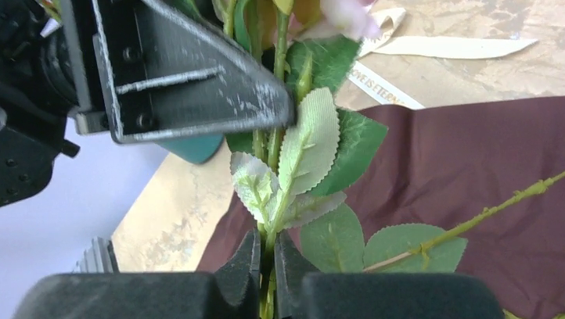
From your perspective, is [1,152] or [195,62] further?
[1,152]

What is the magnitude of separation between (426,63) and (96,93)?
340 millimetres

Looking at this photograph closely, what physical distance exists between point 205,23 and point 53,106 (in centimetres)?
13.4

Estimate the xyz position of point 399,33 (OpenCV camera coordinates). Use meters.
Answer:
(0.145, -0.157, 0.421)

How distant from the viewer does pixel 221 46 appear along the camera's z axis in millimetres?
124

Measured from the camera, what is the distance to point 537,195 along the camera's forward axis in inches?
10.31

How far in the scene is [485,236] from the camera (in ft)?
0.89

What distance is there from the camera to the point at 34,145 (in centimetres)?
20.5

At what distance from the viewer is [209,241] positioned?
1.539ft

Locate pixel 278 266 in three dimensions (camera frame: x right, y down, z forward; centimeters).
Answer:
(-0.1, 3.1, 9.8)

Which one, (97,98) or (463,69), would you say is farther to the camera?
(463,69)

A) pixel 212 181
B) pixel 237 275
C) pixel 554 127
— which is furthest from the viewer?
pixel 212 181

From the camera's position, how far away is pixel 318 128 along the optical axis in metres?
0.12

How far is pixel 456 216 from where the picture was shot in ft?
0.95

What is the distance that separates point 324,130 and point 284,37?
37mm

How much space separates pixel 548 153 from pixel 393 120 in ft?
0.43

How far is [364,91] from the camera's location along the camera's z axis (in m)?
0.42

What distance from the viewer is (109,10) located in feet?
0.47

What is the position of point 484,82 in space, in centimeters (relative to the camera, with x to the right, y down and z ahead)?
(19.4, -7.4, 32.7)

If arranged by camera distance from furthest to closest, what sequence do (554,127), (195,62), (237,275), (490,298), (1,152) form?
(554,127) > (1,152) > (195,62) > (237,275) > (490,298)

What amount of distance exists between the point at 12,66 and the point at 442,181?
330mm

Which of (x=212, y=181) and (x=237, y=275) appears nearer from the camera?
(x=237, y=275)
